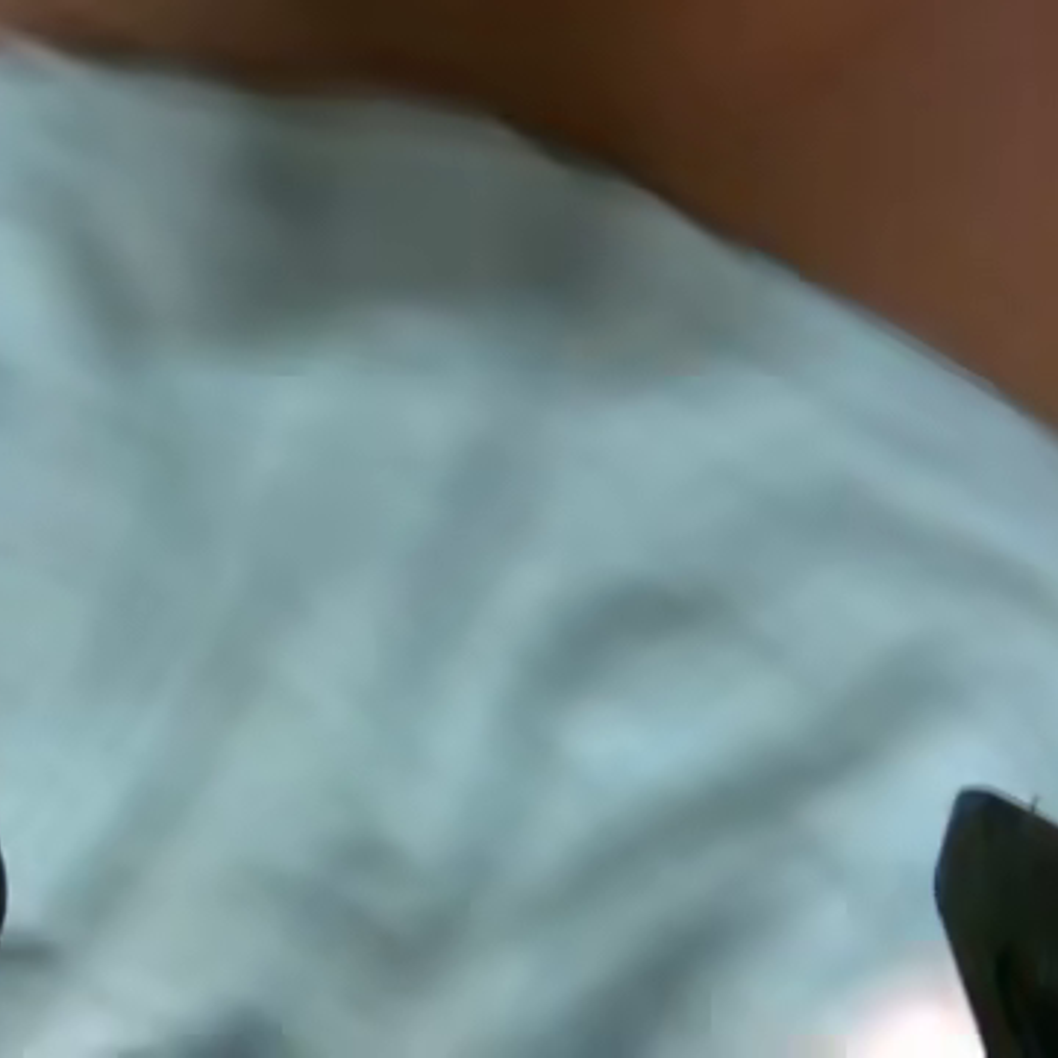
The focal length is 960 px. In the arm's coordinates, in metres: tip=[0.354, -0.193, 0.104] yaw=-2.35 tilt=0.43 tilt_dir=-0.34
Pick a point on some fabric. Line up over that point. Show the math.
Fabric: pixel (465, 592)
Spot straight below the gripper: (566, 666)
Gap right in the image ≈ -0.023 m
Gap up in the image ≈ 0.016 m
Image right, in the arm's axes = (cos(yaw), sin(yaw)) = (cos(-2.35), sin(-2.35)) = (-0.703, -0.711)
Image up, in the arm's axes = (-sin(yaw), cos(yaw)) = (0.711, -0.703)
Move = gap right × image right + gap up × image up = -0.023 × (-0.703, -0.711) + 0.016 × (0.711, -0.703) = (0.028, 0.005) m
Goal = tip + move = (0.354, -0.193) + (0.028, 0.005) = (0.382, -0.188) m
Distance to move = √(0.028² + 0.005²) = 0.028 m
Lined up already (within 0.02 m)? 0.028 ≥ 0.02, so no
